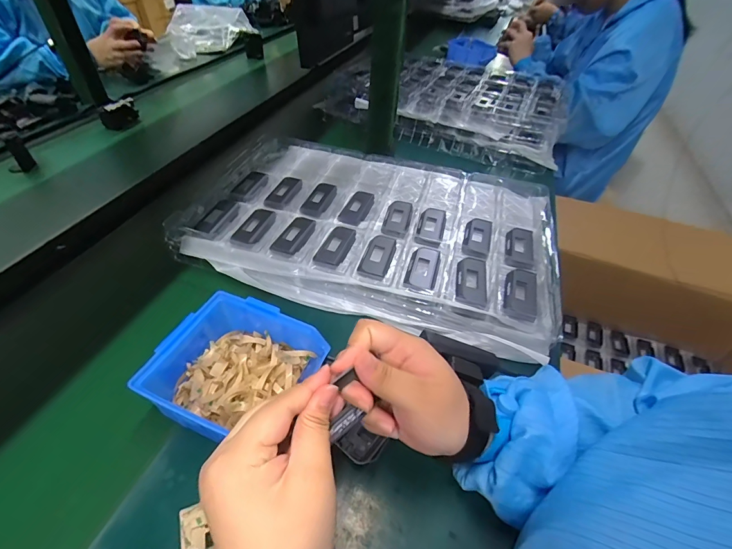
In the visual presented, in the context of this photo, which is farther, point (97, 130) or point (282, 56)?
point (282, 56)

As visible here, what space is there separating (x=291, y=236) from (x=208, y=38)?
1.11m

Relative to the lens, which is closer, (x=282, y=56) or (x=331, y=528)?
(x=331, y=528)

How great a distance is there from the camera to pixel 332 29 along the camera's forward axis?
3.306ft

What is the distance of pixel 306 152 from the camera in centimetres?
64.4

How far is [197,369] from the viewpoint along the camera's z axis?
35.4 centimetres

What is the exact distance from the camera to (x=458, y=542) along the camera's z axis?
11.62 inches

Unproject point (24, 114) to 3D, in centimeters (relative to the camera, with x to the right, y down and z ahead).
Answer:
(-71.9, -33.7, 75.8)

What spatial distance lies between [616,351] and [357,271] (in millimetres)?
758

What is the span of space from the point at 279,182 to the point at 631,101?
82.9 centimetres

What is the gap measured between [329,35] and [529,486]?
112.8cm

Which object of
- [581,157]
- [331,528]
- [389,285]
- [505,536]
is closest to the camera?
[331,528]

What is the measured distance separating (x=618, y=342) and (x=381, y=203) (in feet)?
2.45

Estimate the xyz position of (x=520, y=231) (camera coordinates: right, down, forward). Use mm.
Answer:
(220, -62, 513)

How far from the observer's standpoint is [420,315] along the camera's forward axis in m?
0.43

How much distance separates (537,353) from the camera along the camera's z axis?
40.4cm

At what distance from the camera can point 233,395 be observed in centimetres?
32.2

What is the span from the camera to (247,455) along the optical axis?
0.641 ft

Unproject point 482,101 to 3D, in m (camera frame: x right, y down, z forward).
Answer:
(0.247, -0.365, 0.760)

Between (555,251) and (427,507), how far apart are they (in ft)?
1.16

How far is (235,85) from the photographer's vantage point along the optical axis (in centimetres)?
109.9

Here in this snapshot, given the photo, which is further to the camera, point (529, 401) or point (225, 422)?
point (225, 422)

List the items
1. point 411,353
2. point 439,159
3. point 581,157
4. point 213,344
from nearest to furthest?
point 411,353 < point 213,344 < point 439,159 < point 581,157
